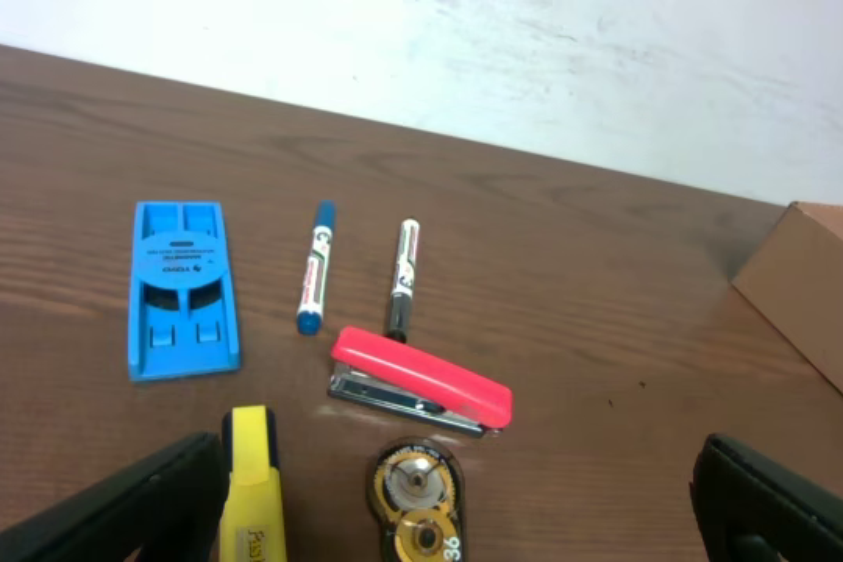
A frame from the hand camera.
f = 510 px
> Wrist camera view: which way, up or down, to aim the gripper at the yellow highlighter?
Down.
> gripper pushed 10cm where it points... still short of the blue case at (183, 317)?
Yes.
> gripper has to go left to reach the yellow highlighter?
Yes.
> My fingers vs the blue case: how far apart, left to right? Report lengths in centimeters.
15.2cm left.
> Forward distance along the gripper's pointing direction, fingertips to the yellow highlighter? Report lengths in centimeters.
7.0cm.
